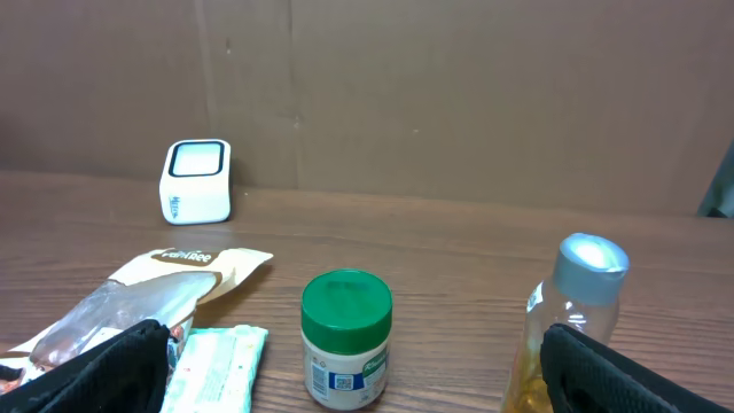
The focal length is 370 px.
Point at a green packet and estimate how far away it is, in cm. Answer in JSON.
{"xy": [210, 386], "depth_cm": 26.4}
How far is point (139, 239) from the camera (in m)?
0.482
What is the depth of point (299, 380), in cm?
29.7
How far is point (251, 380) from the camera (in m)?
0.274
